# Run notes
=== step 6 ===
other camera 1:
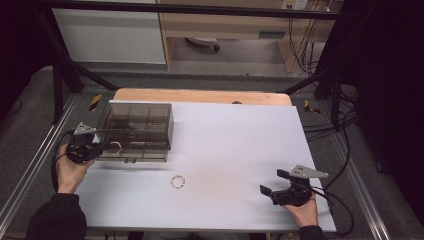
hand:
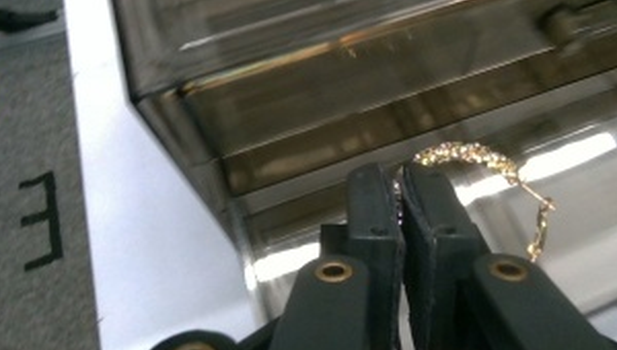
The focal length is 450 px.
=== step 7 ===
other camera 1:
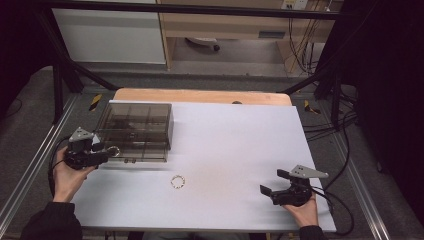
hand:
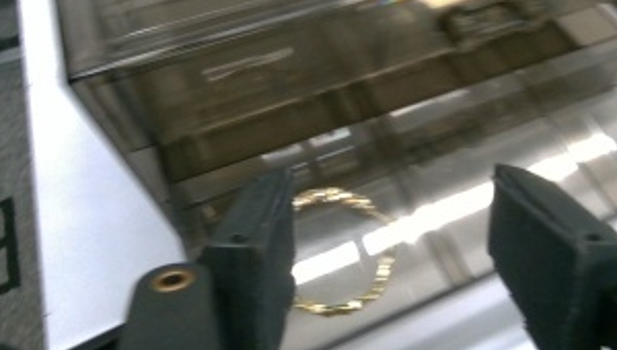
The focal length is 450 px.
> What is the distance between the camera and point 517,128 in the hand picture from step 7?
Approx. 8.5 inches
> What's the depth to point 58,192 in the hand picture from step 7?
Approx. 8.2 inches
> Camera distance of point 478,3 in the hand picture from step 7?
Approx. 5.2 inches
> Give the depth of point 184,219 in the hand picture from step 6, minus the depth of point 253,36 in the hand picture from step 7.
3.1 inches
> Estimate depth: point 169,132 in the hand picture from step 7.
Approx. 5.1 inches
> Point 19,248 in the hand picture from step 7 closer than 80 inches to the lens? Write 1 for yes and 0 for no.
1
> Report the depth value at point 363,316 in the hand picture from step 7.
Approx. 6.9 inches
